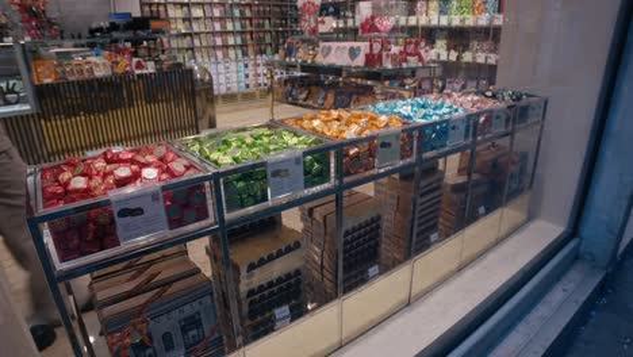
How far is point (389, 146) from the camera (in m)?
1.647
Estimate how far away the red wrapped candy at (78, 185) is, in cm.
113.3
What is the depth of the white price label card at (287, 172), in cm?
137.3
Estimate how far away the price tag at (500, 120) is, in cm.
214.1
